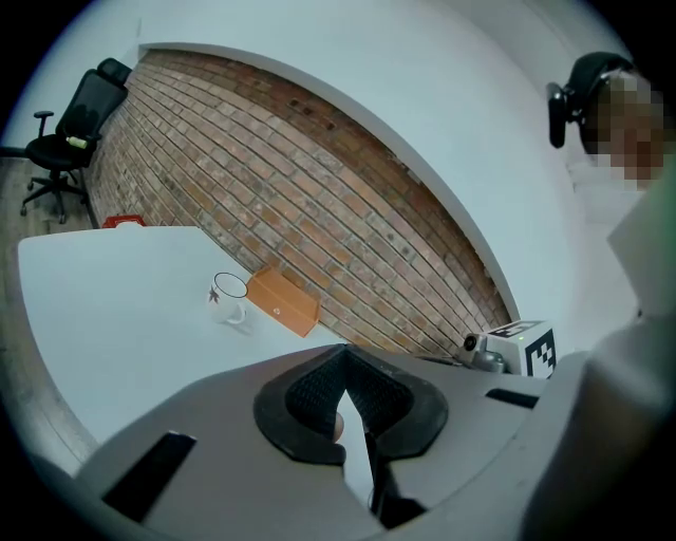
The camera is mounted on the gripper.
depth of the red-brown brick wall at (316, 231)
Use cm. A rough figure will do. Approx. 55 centimetres.
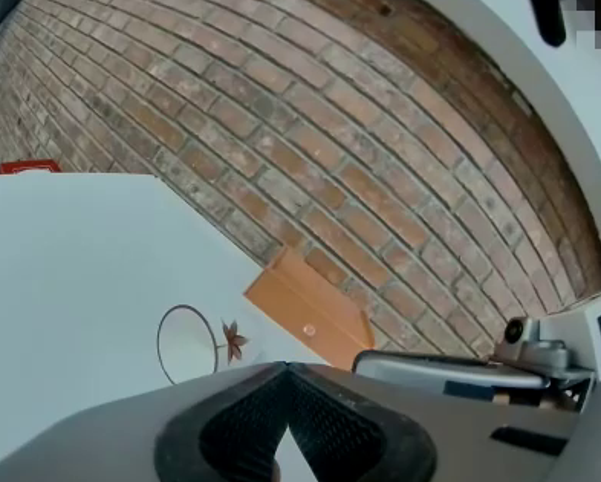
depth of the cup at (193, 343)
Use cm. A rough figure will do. Approx. 17 centimetres.
